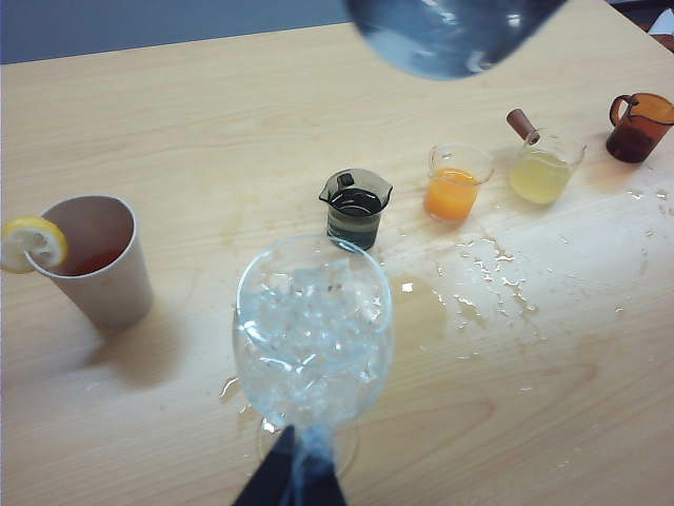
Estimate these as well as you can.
depth reading for the surface at (74, 113): 55.1 centimeters
camera range to the surface at (28, 313): 39.9 centimeters
distant one of the surface at (509, 229), the surface at (356, 115): the surface at (356, 115)
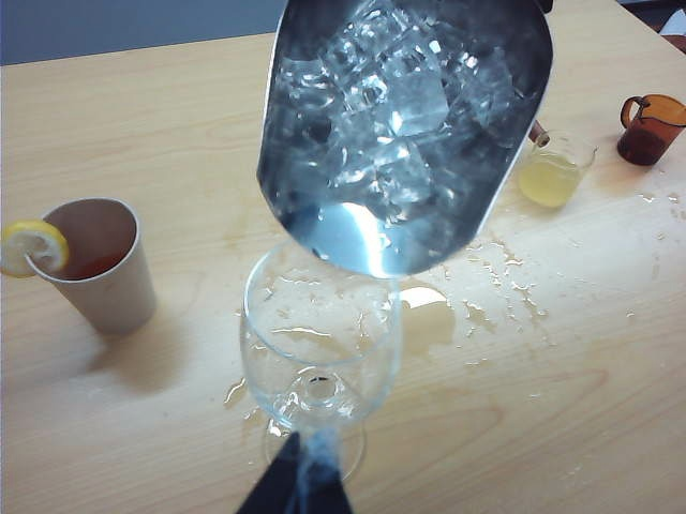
depth reading for the surface at (244, 78): 61.7 centimeters
camera range to the surface at (646, 194): 54.8 centimeters
distant one of the surface at (215, 427), the surface at (143, 176): the surface at (143, 176)
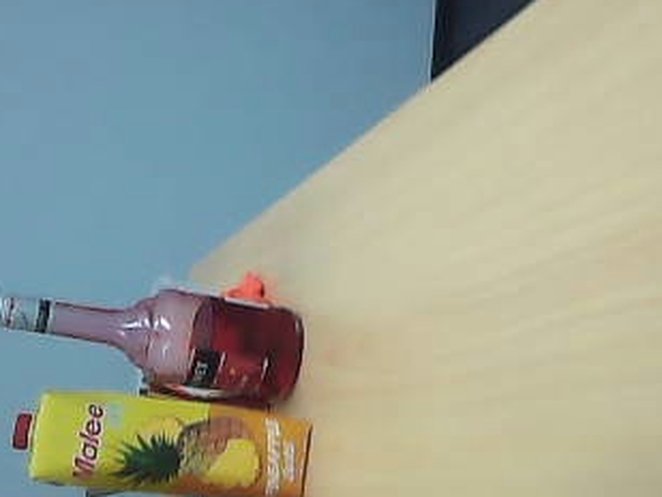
depth reading for the surface at (43, 285): 167.8 centimeters
camera range to the surface at (506, 298): 58.5 centimeters
distant one of the surface at (230, 255), the surface at (624, 457): the surface at (230, 255)
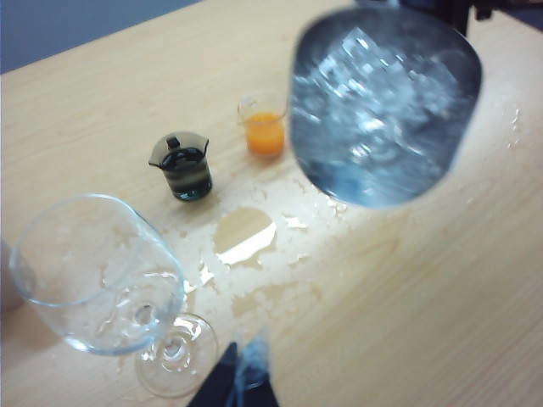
depth reading for the surface at (216, 52): 62.9 centimeters
camera range to the surface at (227, 290): 39.2 centimeters
distant one of the surface at (396, 89), the surface at (221, 271): the surface at (221, 271)
